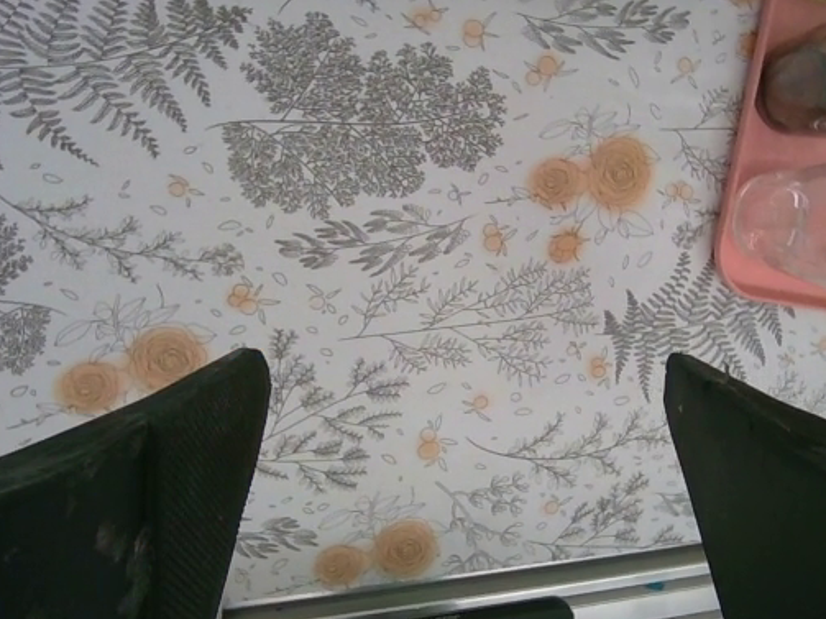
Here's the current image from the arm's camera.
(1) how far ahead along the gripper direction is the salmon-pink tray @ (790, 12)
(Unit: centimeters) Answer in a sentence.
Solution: The salmon-pink tray @ (790, 12) lies ahead of the gripper tips, along the gripper axis, by 31 cm.
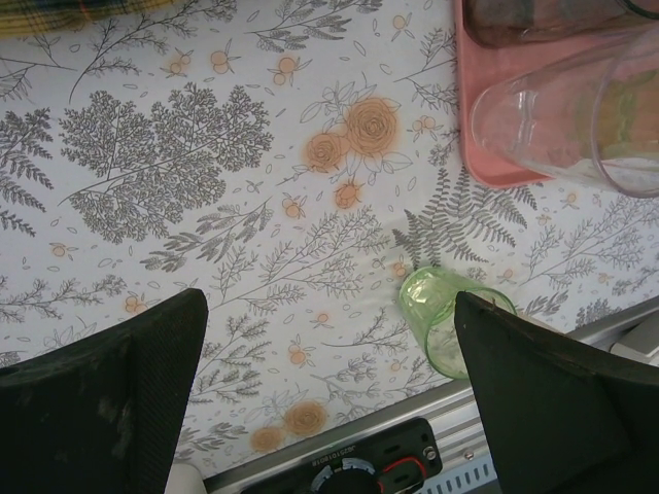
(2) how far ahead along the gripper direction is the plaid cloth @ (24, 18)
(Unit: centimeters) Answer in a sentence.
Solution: The plaid cloth @ (24, 18) lies ahead of the gripper tips, along the gripper axis, by 17 cm.
